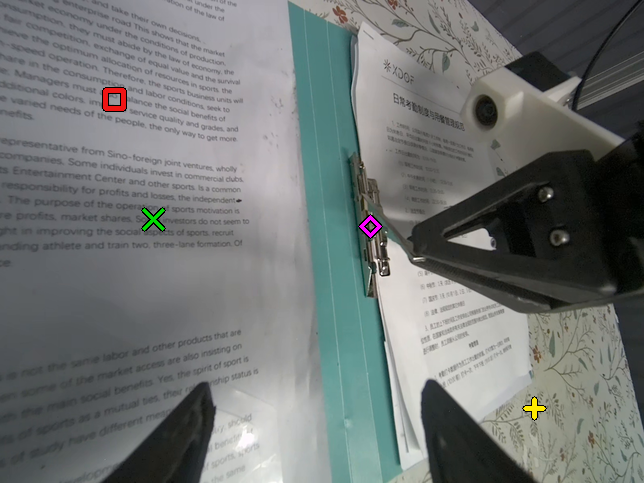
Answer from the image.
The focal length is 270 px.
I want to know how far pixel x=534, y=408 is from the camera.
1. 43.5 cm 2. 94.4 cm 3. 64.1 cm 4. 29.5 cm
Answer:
4. 29.5 cm
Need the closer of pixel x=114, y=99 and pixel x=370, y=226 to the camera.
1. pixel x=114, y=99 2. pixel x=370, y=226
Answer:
1. pixel x=114, y=99
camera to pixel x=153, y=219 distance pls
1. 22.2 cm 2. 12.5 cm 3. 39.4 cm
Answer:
2. 12.5 cm
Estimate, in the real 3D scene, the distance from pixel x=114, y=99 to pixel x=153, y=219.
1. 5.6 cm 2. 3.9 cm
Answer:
1. 5.6 cm
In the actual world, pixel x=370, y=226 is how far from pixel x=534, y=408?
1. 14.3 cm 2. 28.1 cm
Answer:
2. 28.1 cm
